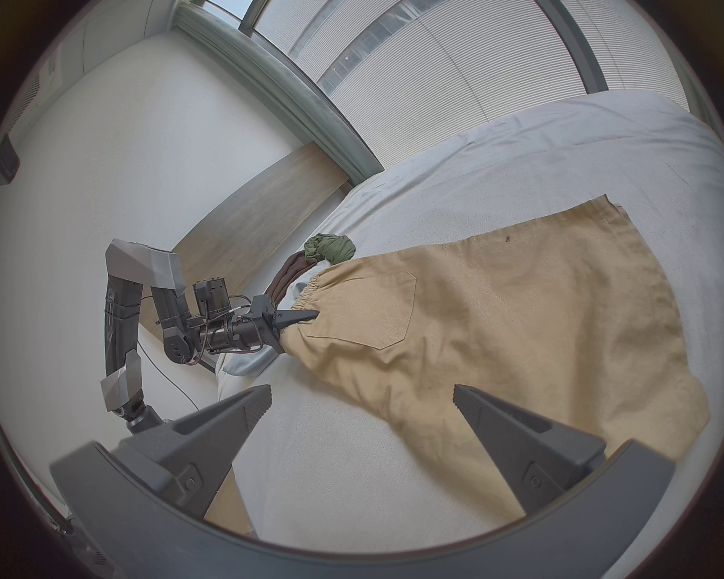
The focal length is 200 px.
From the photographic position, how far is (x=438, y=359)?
0.159 m

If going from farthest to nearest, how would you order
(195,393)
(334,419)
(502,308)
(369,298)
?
1. (195,393)
2. (369,298)
3. (334,419)
4. (502,308)

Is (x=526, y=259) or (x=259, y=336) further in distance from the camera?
(x=259, y=336)

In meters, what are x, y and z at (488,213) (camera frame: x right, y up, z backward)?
(0.199, 0.121, -0.260)

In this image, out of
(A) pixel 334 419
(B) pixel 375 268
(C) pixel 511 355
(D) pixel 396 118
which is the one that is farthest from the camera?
(D) pixel 396 118

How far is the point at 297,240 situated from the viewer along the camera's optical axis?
43.79 inches

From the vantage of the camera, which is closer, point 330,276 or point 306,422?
point 306,422

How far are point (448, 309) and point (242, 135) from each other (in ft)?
4.901

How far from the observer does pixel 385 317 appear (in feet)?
0.769

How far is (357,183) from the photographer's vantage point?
1.335 metres

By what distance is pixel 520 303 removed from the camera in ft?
0.493

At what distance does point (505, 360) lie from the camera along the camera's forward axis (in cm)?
11.8

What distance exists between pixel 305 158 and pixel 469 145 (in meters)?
1.039

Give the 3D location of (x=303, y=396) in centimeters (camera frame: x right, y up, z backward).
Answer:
(-8.7, -16.0, -26.8)

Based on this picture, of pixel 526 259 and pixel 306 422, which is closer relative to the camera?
pixel 526 259

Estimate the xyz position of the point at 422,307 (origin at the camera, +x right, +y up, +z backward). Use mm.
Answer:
(69, -19, -213)

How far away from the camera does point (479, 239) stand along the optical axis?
22.9 centimetres

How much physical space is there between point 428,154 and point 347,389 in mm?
988

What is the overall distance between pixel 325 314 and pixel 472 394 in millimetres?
237

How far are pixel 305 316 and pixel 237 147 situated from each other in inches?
50.65

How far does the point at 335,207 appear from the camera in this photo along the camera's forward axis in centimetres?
130.8

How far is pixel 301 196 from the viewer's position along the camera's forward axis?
1.104 m

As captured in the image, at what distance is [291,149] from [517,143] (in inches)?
52.71
